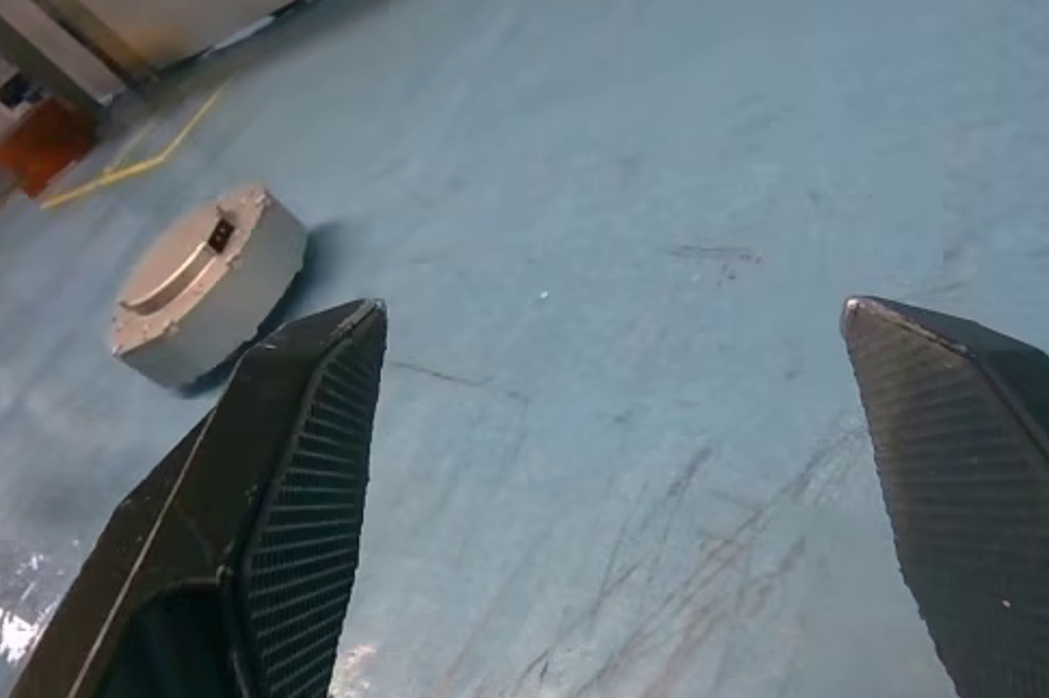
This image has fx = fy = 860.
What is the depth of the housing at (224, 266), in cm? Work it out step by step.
Real span ≈ 8.7 cm
Endpoints: (133, 366), (282, 203)
Span in pixels = sqrt((282 - 133)^2 + (366 - 203)^2) = 221 px
Depth = focal length * real span / span in pixels = 860 * 8.7 / 221 = 33.9 cm
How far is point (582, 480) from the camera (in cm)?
20.0
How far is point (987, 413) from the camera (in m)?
0.075
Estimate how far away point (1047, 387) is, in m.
0.074
